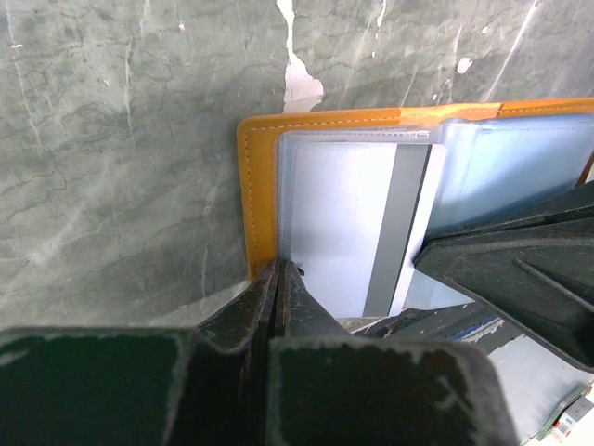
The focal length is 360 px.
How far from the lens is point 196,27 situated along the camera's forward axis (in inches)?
3.93

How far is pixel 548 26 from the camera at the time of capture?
16.9cm

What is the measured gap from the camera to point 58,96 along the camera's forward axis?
9.2 cm

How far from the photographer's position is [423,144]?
0.127 m

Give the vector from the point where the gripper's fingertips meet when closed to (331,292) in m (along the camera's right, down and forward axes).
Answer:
(0.014, 0.011, 0.012)

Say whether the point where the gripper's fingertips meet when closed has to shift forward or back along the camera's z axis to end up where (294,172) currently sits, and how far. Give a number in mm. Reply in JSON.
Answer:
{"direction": "back", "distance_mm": 21}

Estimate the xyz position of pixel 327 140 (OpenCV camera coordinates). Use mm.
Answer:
(11, -29, 125)

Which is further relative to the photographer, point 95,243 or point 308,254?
point 308,254

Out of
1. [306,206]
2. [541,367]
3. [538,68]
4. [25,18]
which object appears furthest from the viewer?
[541,367]

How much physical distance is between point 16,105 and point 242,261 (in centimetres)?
8.7

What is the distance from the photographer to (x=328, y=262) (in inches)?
5.98

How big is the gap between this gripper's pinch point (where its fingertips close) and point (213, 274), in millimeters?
35

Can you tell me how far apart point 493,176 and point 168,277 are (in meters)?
0.130

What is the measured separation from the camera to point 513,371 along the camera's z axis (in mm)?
402

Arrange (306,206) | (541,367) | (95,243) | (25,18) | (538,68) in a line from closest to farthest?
(25,18) → (95,243) → (306,206) → (538,68) → (541,367)

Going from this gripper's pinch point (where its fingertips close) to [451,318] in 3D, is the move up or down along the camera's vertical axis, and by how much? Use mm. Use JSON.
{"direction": "down", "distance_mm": 49}

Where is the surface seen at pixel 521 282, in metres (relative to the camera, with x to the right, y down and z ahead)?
(0.088, 0.022, 0.140)

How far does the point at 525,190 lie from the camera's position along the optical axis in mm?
147

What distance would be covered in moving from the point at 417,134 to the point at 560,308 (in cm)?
8.9

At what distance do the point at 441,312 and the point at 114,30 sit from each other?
243mm

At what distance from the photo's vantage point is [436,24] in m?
0.138

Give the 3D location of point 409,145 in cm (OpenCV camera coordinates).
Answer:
(4.0, -2.8, 12.7)

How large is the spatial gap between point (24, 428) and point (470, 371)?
3.8 centimetres

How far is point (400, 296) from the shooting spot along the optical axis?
164mm

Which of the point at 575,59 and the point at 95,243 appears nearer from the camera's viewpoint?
the point at 95,243

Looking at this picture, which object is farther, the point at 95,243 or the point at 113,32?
the point at 95,243

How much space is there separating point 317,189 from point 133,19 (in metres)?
0.076
